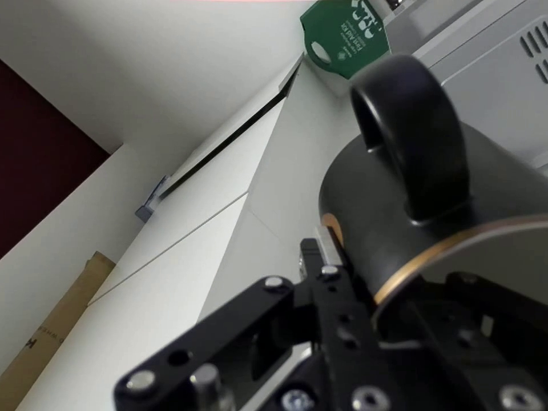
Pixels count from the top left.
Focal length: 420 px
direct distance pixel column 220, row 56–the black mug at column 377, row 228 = 149 cm
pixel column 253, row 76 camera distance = 152 cm
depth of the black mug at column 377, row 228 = 13 cm
